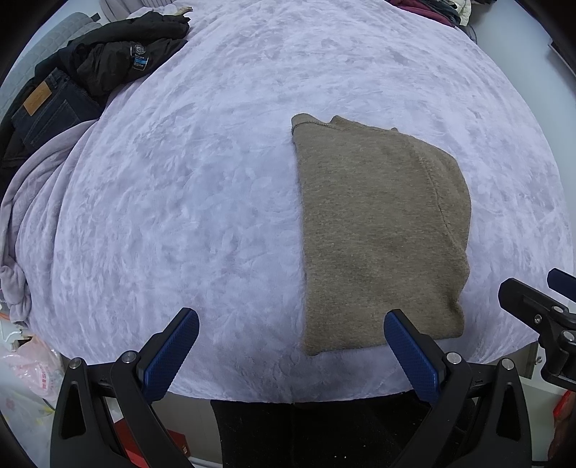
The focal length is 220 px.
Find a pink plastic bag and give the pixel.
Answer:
(32,364)

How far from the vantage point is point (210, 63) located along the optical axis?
33.4 centimetres

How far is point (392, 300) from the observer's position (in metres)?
0.202

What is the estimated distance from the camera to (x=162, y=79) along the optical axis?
0.349 m

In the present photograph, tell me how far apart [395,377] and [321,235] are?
0.206 metres

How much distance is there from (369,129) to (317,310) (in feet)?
0.756

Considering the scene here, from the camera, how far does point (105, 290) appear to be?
262 millimetres

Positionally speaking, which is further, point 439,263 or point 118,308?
point 118,308

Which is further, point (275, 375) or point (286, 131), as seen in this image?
point (286, 131)

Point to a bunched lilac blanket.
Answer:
(18,215)

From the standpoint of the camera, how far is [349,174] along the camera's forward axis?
213 mm

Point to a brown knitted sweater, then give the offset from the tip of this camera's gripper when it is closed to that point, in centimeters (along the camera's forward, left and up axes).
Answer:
[378,234], offset (7.3, -8.6, 4.4)

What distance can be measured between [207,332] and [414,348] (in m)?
0.239

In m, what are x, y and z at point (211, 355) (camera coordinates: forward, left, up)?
(0.239, 0.099, -0.140)

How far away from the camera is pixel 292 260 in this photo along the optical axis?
25.2 cm

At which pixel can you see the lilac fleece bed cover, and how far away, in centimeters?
(202, 187), 28.3 centimeters

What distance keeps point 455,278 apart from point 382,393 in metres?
0.171

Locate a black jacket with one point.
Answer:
(126,61)

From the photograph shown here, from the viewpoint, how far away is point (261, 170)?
0.281m

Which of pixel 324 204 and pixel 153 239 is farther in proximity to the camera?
pixel 153 239

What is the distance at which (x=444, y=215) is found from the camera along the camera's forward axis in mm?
199

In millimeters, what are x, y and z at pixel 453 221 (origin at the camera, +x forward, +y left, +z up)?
(197, -181, 24)
